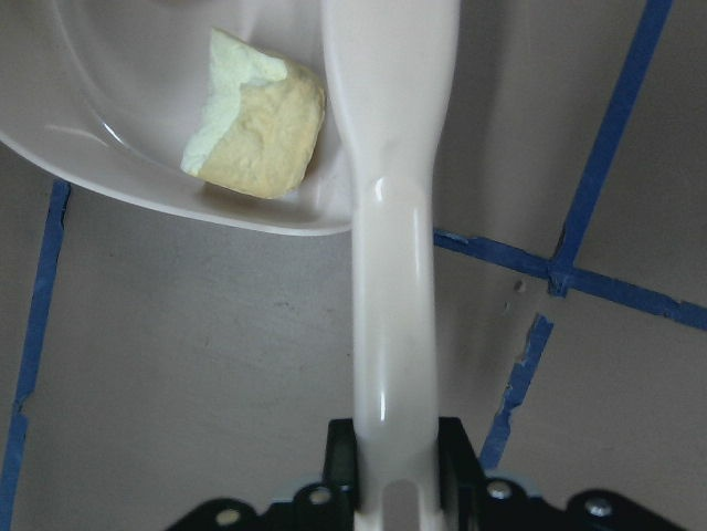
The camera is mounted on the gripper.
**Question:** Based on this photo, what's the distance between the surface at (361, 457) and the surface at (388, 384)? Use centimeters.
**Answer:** 2.1 centimeters

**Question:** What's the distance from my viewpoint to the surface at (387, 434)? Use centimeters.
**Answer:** 14.1 centimeters

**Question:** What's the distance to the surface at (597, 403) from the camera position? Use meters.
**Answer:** 0.243 meters

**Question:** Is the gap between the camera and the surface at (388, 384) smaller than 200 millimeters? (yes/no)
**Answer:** yes

